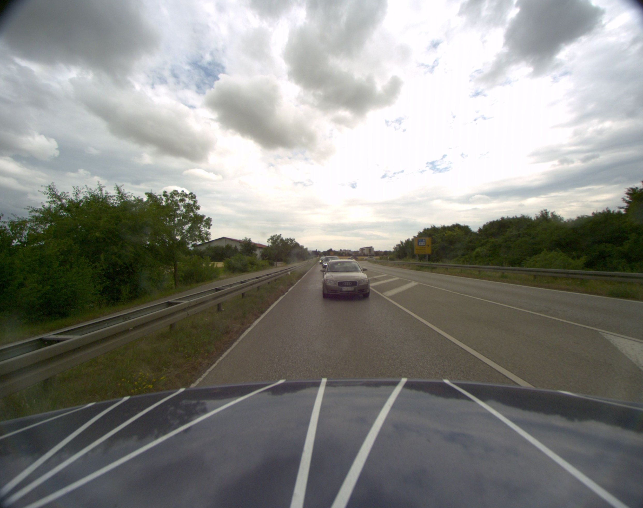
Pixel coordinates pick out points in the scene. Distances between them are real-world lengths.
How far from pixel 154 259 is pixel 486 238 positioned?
3561cm

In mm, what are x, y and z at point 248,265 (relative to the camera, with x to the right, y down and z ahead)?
(-8706, 1481, 28578)

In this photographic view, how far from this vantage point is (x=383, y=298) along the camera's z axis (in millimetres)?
8992

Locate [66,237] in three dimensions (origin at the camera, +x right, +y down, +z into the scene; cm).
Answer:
(-857, -53, 812)

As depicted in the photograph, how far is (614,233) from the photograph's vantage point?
57.9ft

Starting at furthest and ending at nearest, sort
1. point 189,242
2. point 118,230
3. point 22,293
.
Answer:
point 189,242, point 118,230, point 22,293

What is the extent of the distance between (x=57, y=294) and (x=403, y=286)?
12751 mm

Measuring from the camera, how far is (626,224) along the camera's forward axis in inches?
629

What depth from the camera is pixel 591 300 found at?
7.47 meters

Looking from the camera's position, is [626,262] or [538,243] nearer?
[626,262]

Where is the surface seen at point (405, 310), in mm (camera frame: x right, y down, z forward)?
(2546, 1706, 7073)

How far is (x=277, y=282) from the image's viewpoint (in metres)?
14.2

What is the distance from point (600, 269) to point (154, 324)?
1073 inches

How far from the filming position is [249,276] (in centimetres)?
2278

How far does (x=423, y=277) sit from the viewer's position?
16847 millimetres

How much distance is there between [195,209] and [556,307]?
17384 millimetres

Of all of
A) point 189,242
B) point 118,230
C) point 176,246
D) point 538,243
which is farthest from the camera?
point 538,243

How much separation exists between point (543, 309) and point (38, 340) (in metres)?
12.7

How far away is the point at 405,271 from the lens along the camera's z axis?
74.0 feet

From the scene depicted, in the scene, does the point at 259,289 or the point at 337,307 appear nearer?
the point at 337,307

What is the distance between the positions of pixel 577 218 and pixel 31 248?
37.1 meters

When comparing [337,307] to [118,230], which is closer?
[337,307]

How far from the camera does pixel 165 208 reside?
39.1ft
